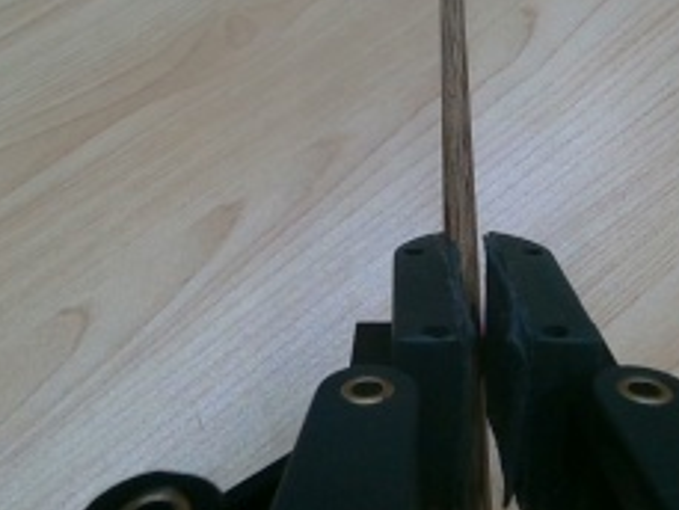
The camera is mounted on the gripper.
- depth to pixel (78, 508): 6.3 in
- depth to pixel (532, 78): 7.8 in
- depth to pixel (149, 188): 7.8 in
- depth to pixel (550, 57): 7.9 in
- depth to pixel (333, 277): 7.0 in
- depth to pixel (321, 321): 6.8 in
